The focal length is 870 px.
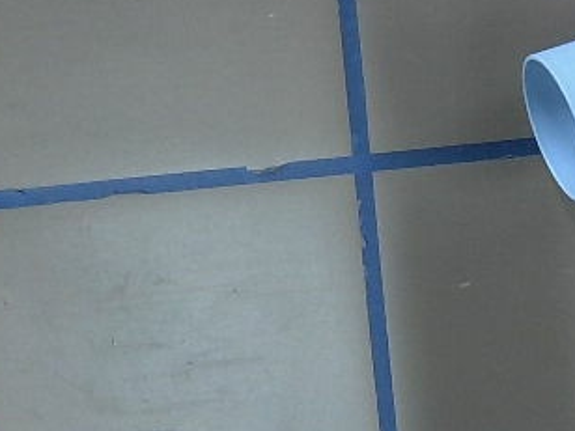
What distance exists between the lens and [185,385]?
50.6 centimetres

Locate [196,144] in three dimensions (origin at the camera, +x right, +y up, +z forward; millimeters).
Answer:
(-49, 39, 486)

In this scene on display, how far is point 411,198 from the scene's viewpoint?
0.479 metres

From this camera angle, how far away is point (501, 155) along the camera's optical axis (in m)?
0.471

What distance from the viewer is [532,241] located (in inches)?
18.72

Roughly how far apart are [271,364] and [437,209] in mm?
129

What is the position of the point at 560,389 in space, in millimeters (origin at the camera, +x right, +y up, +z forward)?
(156, -99, 485)

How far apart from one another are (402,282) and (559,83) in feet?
0.486

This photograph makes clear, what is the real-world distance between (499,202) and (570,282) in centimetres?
6.1

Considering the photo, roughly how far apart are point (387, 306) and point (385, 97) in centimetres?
11.7

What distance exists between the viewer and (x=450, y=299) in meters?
0.484

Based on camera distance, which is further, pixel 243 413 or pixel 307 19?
pixel 243 413

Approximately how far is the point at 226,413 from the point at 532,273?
19.2cm

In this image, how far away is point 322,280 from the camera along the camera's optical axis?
0.490 metres

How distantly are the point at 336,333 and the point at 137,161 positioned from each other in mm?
146

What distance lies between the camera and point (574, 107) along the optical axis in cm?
38.8

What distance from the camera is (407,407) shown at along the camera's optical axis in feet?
1.625

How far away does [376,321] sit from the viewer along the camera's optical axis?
491 millimetres

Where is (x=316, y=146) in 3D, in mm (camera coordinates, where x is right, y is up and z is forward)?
(16, 38, 480)
